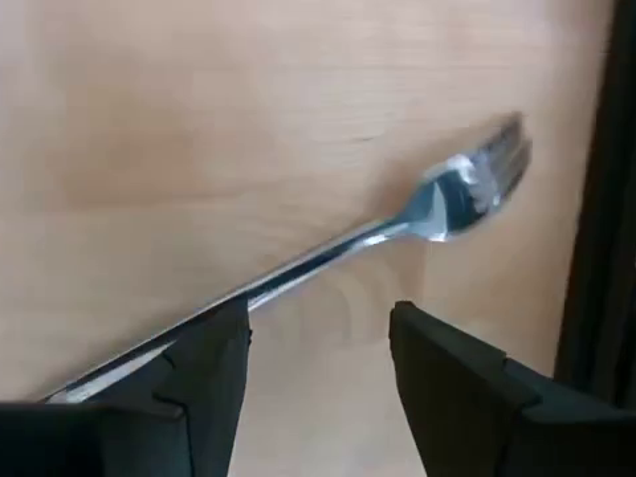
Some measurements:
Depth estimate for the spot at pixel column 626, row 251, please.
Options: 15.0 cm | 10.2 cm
15.0 cm
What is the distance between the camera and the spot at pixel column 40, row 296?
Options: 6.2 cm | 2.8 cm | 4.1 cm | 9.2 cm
9.2 cm
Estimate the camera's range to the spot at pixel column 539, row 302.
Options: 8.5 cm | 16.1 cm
16.1 cm
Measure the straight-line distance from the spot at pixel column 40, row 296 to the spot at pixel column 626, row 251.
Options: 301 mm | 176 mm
176 mm
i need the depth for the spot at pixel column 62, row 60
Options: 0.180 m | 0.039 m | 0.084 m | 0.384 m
0.084 m
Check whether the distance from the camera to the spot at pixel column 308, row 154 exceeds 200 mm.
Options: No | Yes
No
